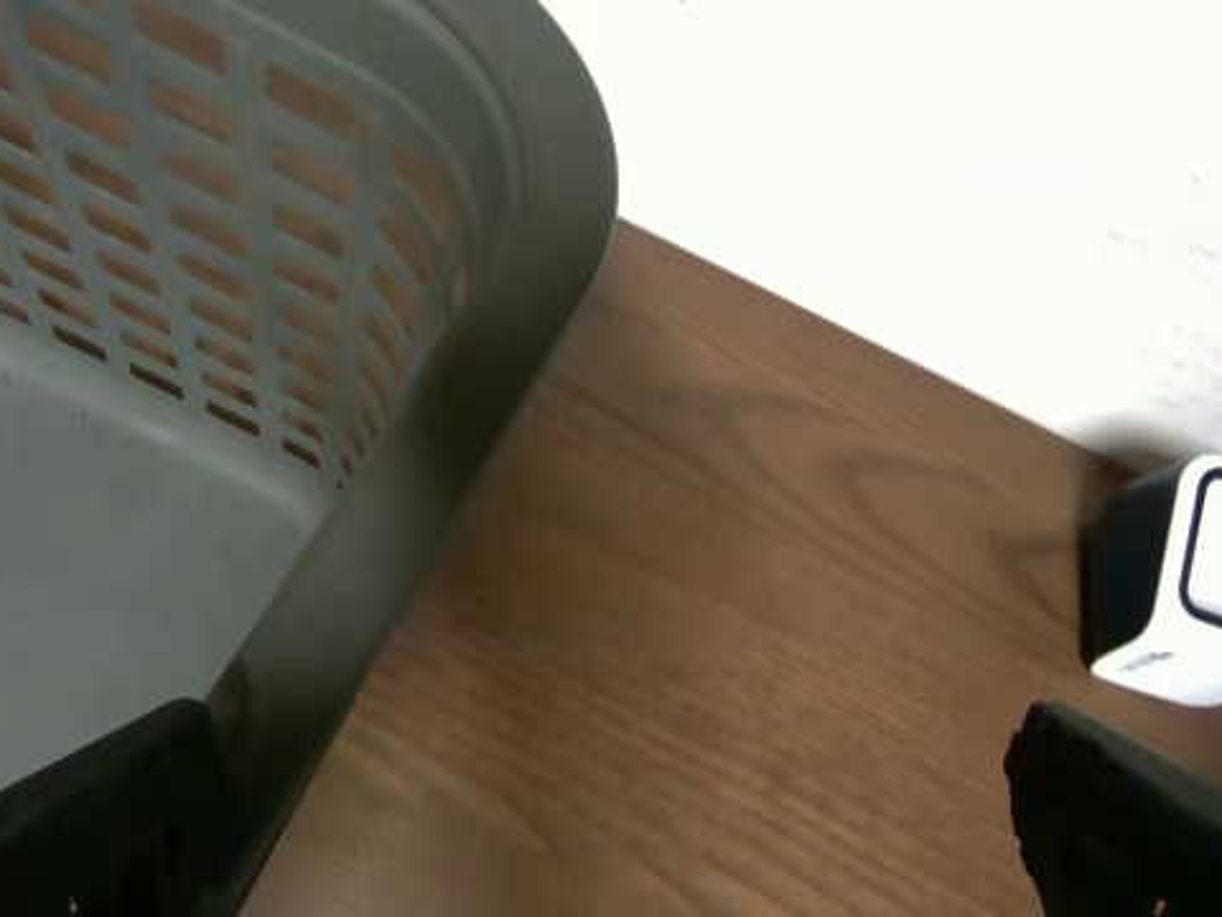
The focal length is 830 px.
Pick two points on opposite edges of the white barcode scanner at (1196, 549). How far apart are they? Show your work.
Actual span ≈ 14.2 cm
Opposite edges: (1196, 459), (1196, 704)
Span in the image = 704 - 459 = 245 px
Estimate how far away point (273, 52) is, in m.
0.181
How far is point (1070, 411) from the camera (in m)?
0.531
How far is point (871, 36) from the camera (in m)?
0.378
